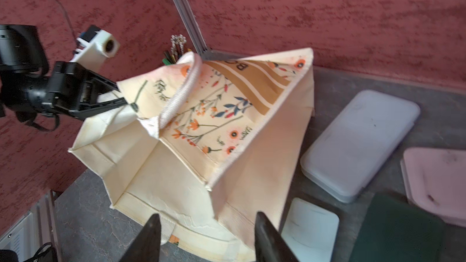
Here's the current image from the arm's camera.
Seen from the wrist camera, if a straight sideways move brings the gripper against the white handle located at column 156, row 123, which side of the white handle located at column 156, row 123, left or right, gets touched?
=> right
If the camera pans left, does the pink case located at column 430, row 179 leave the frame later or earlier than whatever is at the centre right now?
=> earlier
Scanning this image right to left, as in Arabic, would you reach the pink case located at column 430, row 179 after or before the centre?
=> before
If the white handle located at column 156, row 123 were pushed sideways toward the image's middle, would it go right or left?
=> right
